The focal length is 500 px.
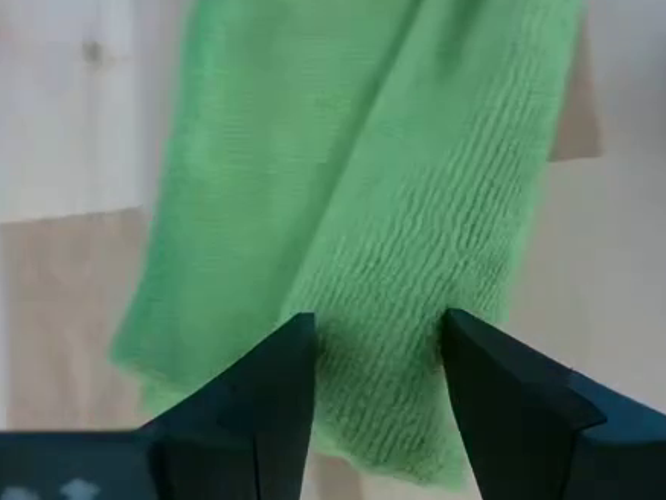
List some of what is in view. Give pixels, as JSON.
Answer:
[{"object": "green towel", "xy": [372, 197]}]

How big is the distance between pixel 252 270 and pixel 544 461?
8.6cm

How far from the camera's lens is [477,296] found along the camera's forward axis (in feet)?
0.364

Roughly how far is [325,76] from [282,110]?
15 millimetres

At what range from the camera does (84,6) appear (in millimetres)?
144

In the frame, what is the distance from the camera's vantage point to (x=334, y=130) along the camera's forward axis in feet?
0.434

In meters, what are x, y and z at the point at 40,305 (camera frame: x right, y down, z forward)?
(-0.085, 0.016, 0.141)

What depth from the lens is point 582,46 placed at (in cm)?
13.5

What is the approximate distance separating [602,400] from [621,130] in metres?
0.096

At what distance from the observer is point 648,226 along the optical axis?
0.431ft

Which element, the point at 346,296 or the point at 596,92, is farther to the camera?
the point at 596,92

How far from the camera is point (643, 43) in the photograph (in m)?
0.134

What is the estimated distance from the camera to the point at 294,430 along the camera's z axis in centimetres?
8.0

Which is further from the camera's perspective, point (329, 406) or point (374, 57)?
point (374, 57)

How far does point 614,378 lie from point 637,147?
62 millimetres

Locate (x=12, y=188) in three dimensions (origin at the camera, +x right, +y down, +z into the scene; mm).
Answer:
(-94, -18, 143)

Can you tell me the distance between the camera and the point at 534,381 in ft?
0.234

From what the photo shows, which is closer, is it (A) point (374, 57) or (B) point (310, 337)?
(B) point (310, 337)
